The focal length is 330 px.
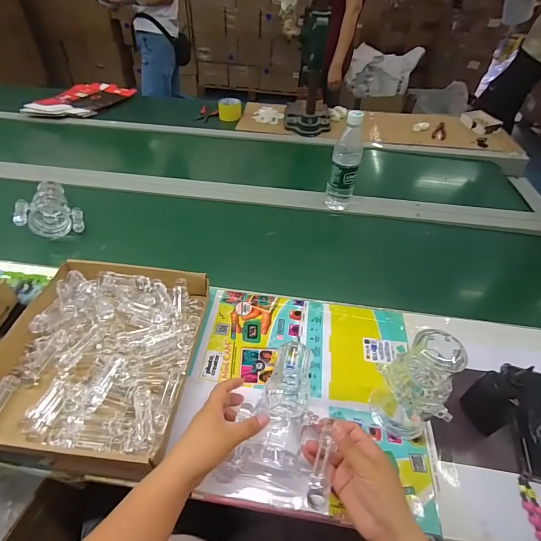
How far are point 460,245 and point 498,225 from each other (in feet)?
0.440

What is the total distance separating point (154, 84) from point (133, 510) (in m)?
2.112

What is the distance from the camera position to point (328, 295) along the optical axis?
101.5 cm

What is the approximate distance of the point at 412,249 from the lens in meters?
1.000

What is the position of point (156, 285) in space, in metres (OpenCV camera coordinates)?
(-0.205, 0.027, 0.591)

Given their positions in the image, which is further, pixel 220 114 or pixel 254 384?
pixel 220 114

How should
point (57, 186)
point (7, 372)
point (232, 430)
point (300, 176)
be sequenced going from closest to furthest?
point (232, 430), point (7, 372), point (57, 186), point (300, 176)

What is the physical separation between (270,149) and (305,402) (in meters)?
2.196

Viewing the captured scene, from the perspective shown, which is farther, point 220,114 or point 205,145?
point 205,145

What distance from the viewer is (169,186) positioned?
39.81 inches

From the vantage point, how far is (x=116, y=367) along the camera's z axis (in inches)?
18.65

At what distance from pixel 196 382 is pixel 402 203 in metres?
0.662

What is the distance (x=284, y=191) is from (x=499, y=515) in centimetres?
77.8

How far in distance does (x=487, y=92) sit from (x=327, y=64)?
104.2 cm

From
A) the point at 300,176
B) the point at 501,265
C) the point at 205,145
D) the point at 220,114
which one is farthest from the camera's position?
the point at 205,145

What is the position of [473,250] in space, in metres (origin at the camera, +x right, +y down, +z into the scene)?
(0.616, -0.060, 1.037)

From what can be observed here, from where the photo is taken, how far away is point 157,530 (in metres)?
0.328

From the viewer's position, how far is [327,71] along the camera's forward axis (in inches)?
68.09

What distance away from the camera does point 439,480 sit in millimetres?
435

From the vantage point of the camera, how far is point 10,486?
57.0 cm

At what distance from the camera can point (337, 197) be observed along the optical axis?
80.8 centimetres

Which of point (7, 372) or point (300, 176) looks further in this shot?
point (300, 176)

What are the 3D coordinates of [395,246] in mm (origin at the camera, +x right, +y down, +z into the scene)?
(364, -71, 988)
